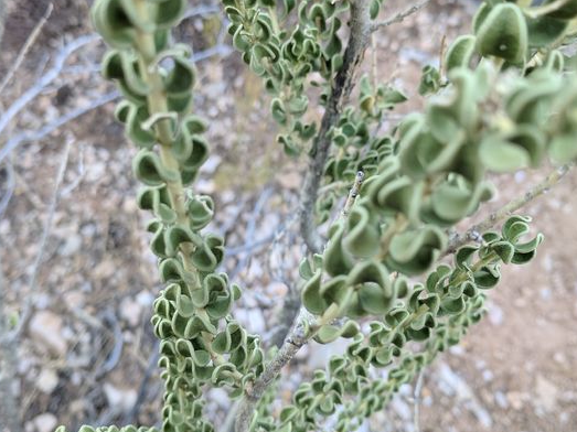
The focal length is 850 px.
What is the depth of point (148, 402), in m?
0.662
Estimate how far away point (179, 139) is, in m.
0.253
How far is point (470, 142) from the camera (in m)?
0.222
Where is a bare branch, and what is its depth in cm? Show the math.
Pixel: (43, 243)
Edges: (17, 339), (70, 139)
Apparent span = √((70 − 17)² + (339 − 139)²) = 207 px
True span ≈ 12.1 cm
Depth = focal length × true span / apparent span = 850 × 12.1 / 207 = 49.7 cm
